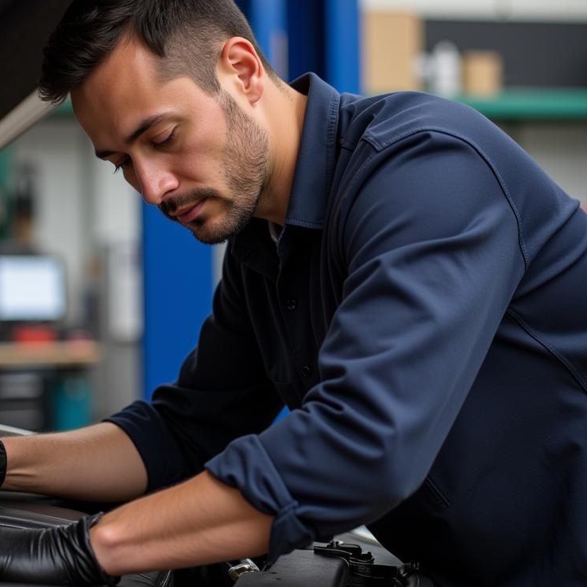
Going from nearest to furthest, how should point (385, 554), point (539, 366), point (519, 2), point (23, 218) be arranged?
point (539, 366) → point (385, 554) → point (23, 218) → point (519, 2)

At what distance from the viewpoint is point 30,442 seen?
1348mm

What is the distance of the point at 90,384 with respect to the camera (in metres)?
6.74

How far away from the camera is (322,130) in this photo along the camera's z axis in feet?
3.82

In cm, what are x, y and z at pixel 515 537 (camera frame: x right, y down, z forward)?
(23, 25, 105)

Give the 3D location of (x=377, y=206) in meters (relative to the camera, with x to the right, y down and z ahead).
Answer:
(0.08, -0.08, 0.96)

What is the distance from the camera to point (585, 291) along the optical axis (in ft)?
3.51

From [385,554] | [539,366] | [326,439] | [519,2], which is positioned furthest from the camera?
[519,2]

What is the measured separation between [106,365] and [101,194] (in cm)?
220

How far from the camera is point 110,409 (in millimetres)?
7569

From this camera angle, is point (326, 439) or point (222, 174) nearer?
point (326, 439)

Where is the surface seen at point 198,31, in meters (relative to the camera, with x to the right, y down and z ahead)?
(-0.10, -0.28, 1.10)

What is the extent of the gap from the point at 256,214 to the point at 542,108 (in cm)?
687

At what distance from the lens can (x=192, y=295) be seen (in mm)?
3080

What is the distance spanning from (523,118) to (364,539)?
7412 mm

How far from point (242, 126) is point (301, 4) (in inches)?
79.0

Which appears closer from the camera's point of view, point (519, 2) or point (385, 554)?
point (385, 554)

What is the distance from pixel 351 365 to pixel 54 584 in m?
0.33

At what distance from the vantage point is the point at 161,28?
3.47 feet

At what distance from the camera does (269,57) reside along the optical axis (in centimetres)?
301

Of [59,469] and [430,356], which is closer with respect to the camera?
[430,356]

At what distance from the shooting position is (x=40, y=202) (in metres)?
9.00

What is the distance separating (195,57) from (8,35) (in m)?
0.41
